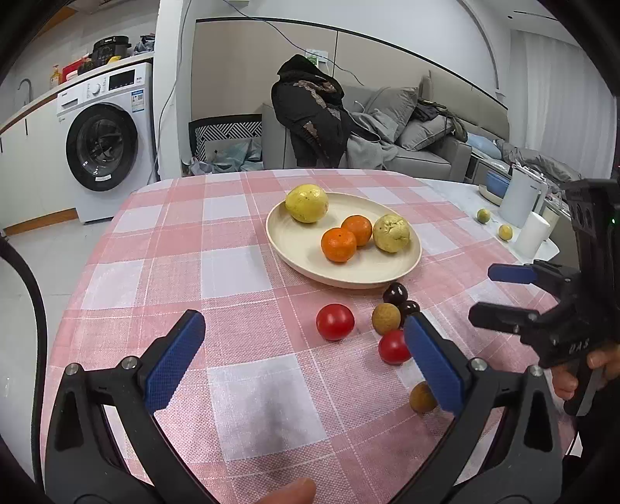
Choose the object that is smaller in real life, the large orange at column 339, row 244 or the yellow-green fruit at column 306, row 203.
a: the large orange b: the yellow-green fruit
a
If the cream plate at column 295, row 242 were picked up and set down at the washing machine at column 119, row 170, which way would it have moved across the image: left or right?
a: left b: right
a
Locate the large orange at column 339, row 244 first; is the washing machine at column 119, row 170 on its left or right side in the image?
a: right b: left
b
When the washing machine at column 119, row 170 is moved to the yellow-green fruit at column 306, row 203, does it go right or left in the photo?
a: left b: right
b
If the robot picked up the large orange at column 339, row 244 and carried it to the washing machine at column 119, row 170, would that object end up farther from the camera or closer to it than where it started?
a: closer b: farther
b
